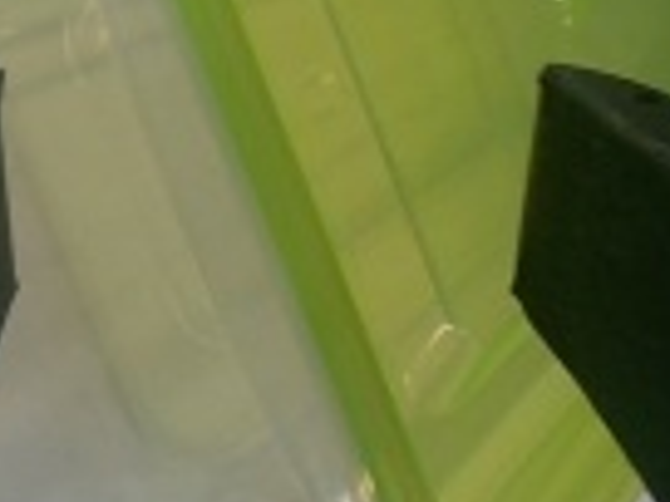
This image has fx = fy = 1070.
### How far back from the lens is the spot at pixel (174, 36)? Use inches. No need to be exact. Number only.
3

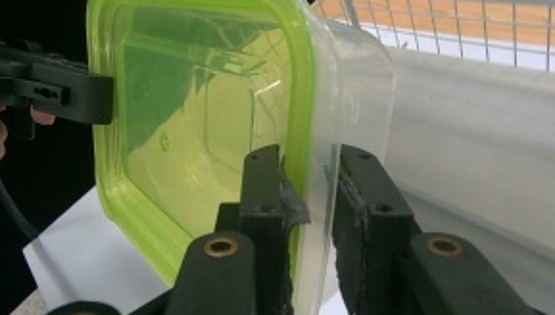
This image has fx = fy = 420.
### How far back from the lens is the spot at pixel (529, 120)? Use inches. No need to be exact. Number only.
13

